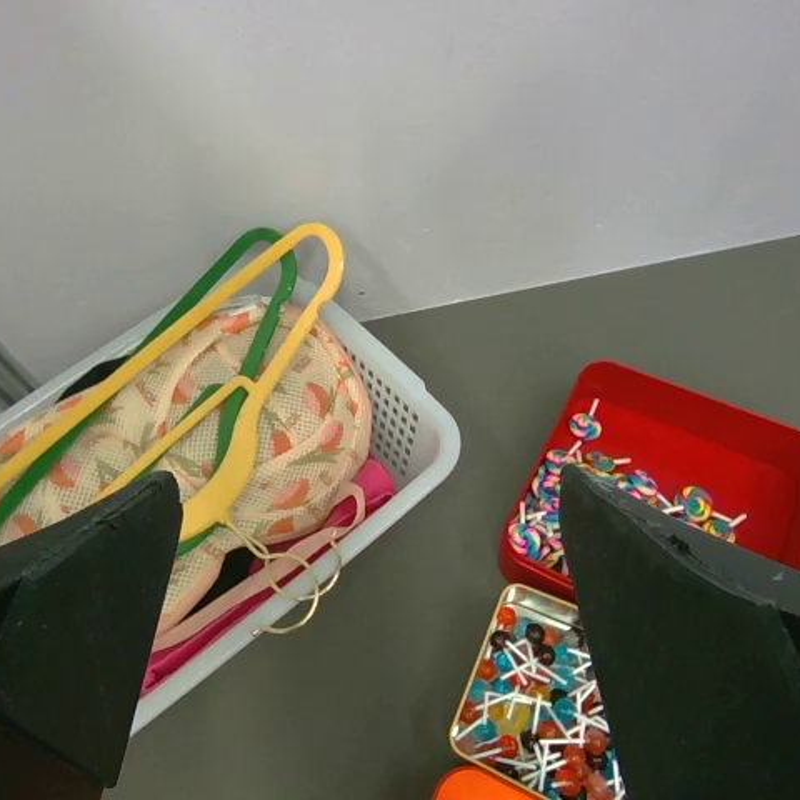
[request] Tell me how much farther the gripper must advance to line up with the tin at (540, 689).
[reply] 5.2 centimeters
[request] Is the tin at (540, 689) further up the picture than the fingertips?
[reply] no
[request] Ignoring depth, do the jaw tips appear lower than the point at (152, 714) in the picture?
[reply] no
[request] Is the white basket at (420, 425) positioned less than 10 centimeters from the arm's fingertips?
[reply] no
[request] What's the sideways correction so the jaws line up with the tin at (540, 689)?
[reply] right by 11.9 centimeters
